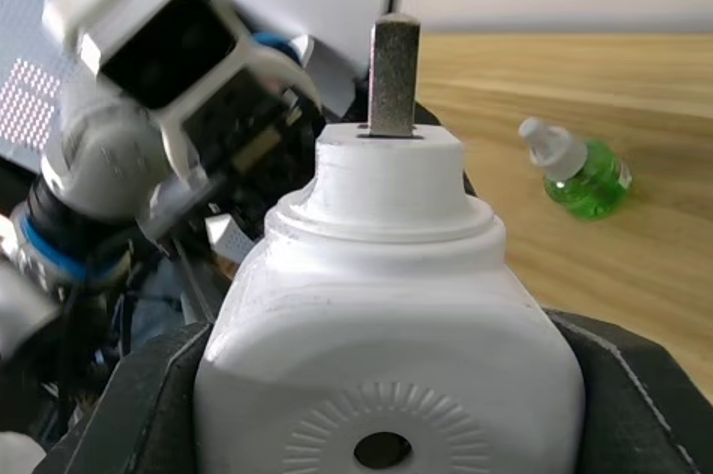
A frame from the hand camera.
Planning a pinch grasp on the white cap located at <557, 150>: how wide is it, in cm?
2.6
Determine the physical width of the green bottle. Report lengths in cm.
3.8
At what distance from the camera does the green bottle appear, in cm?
35.2
